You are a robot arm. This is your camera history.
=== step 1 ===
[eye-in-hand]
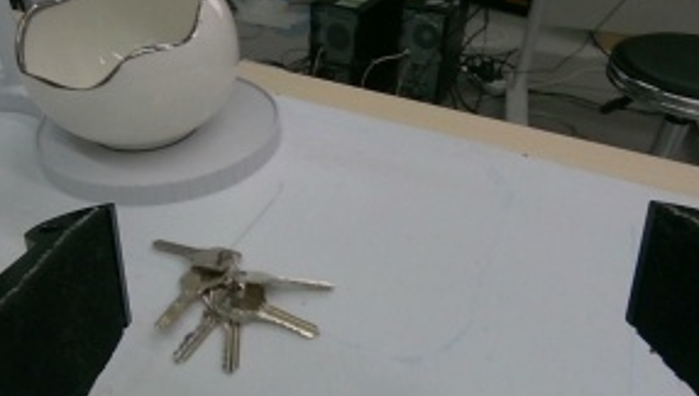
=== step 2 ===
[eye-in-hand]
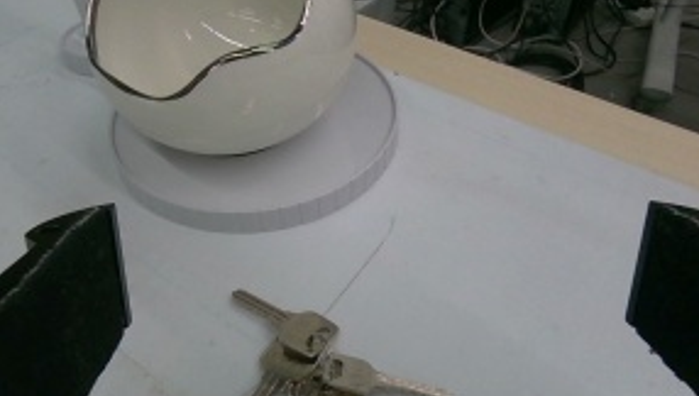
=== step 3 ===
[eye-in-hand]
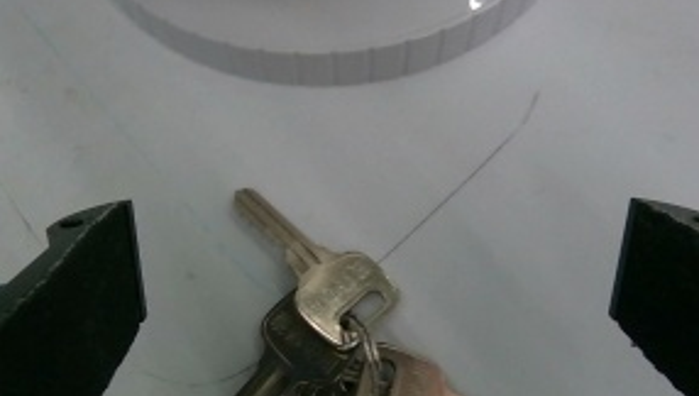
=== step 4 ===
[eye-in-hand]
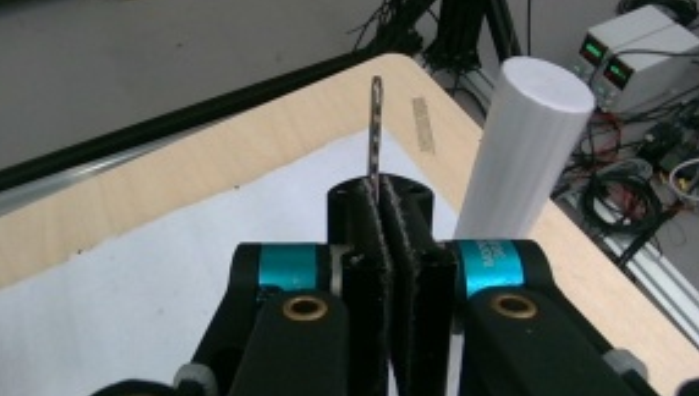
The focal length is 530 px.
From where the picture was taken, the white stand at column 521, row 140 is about 11.6 centimetres away.
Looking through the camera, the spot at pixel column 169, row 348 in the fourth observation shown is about 34.7 centimetres away.
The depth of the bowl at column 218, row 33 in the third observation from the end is 30.9 centimetres.
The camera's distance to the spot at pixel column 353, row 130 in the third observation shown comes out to 15.2 centimetres.
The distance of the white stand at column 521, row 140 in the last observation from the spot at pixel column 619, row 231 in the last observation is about 118.4 centimetres.
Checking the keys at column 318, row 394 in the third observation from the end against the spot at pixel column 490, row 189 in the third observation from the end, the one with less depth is the keys at column 318, row 394 in the third observation from the end.
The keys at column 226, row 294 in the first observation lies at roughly 25.6 centimetres from the camera.
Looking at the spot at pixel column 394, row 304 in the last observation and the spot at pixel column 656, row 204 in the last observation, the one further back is the spot at pixel column 656, row 204 in the last observation.
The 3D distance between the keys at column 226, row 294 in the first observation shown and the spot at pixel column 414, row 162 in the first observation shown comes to 16.9 centimetres.
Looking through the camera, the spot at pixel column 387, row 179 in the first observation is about 34.9 centimetres away.
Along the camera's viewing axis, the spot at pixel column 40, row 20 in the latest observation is 161.6 centimetres out.
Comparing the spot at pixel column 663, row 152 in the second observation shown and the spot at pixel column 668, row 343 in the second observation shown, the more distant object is the spot at pixel column 663, row 152 in the second observation shown.
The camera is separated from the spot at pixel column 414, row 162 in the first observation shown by 36.8 centimetres.
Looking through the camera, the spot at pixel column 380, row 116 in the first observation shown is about 45.9 centimetres away.
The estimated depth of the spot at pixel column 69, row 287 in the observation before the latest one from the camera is 7.1 centimetres.
